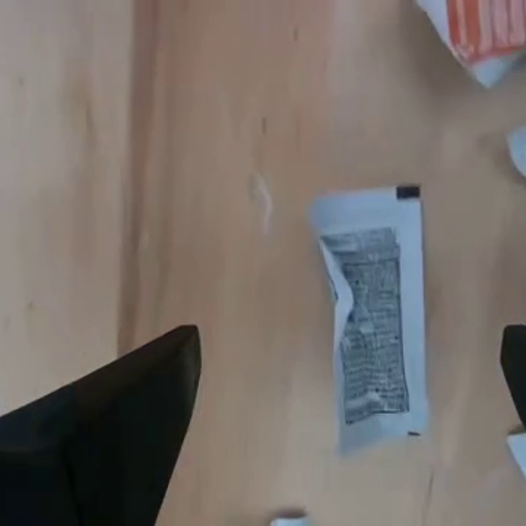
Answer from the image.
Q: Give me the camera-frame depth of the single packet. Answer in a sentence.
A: Along the camera's viewing axis, the single packet is 4.7 in out.
